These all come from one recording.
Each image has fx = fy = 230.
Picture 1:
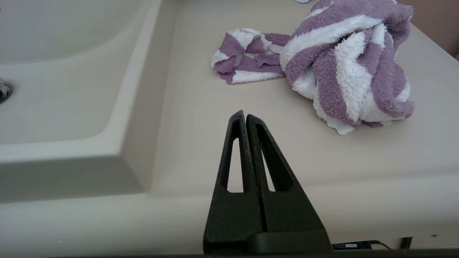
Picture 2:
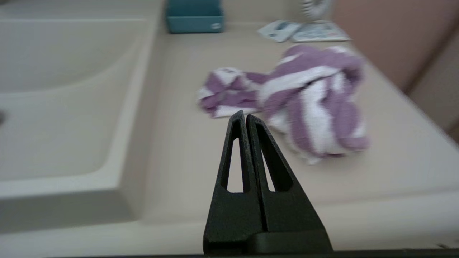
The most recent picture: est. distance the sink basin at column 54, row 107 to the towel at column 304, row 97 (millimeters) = 394
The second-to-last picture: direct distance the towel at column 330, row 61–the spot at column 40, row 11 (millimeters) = 427
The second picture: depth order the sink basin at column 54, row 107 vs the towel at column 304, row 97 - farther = sink basin
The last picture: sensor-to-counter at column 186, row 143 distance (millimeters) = 286
